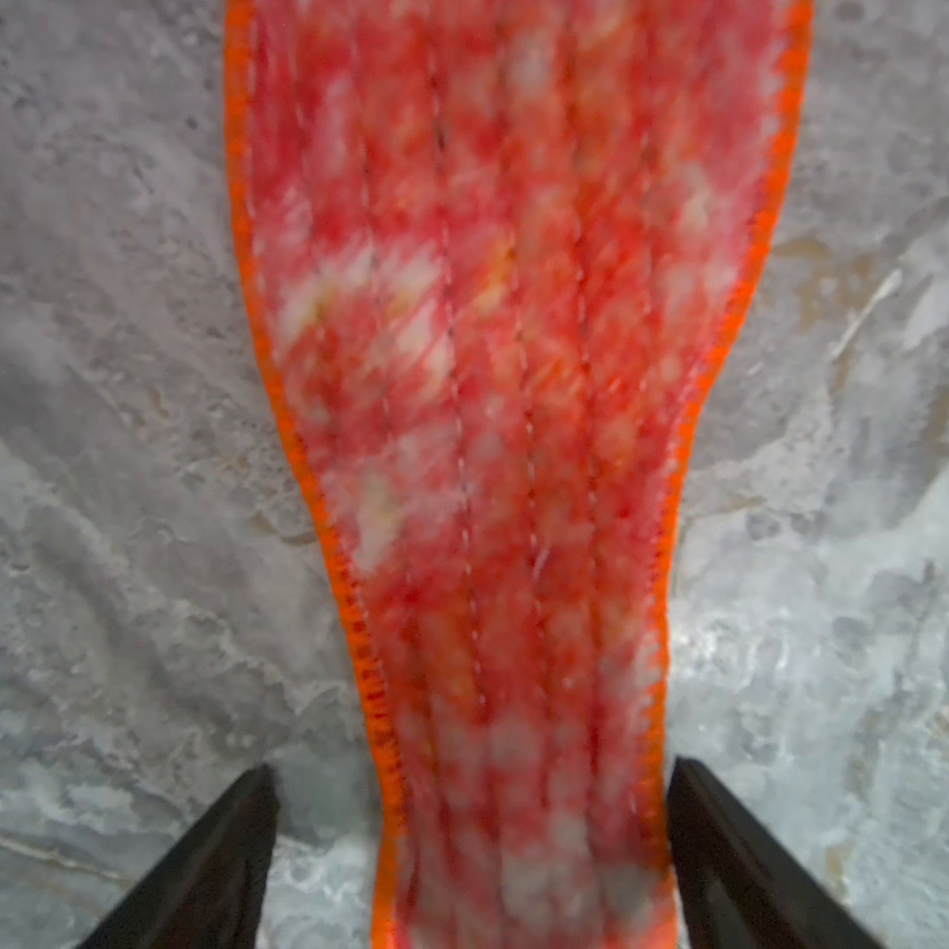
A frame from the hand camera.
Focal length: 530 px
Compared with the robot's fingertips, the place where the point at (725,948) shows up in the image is lower.
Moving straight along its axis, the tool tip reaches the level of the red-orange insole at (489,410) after 1 centimeter.
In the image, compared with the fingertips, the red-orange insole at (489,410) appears higher.
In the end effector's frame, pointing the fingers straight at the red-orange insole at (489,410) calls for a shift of 0.1 inches to the right and 2.5 inches up.
